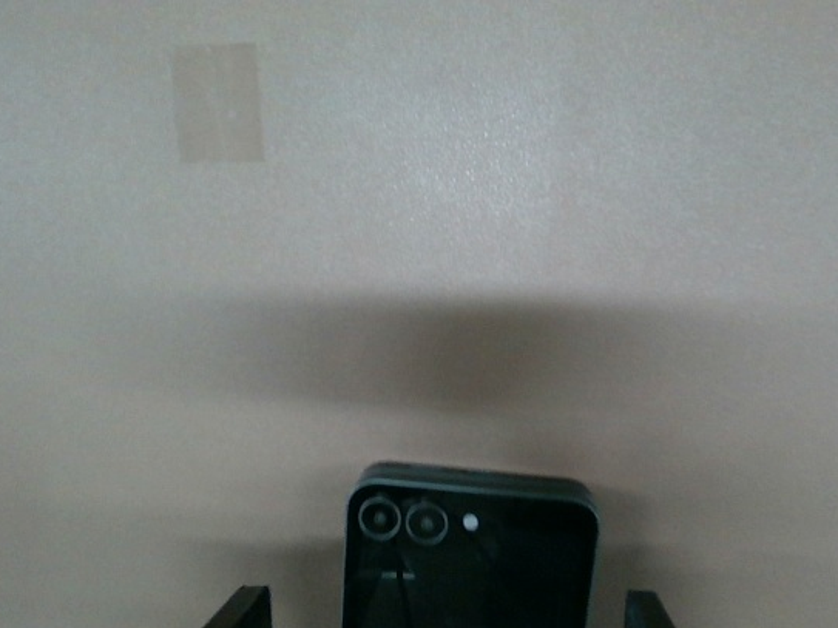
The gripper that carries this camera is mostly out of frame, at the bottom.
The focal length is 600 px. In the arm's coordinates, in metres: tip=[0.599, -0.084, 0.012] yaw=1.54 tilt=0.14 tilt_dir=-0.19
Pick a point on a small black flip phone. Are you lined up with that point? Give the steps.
Small black flip phone: at (466, 617)
Going straight down, the gripper lands at: (450, 601)
Offset right in the picture ≈ 0.005 m
Offset up in the picture ≈ -0.005 m
Picture right, in the arm's axes = (cos(yaw), sin(yaw)) = (cos(1.54), sin(1.54)) = (0.031, 1.000)
Picture up, in the arm's axes = (-sin(yaw), cos(yaw)) = (-1.000, 0.031)
Move = offset right × picture right + offset up × picture up = 0.005 × (0.031, 1.000) + (-0.005) × (-1.000, 0.031) = (0.005, 0.005) m
Goal = tip + move = (0.599, -0.084) + (0.005, 0.005) = (0.604, -0.079) m
Length of the move = √(0.005² + 0.005²) = 0.007 m
Lined up (within 0.02 m)? 0.007 < 0.02, so yes
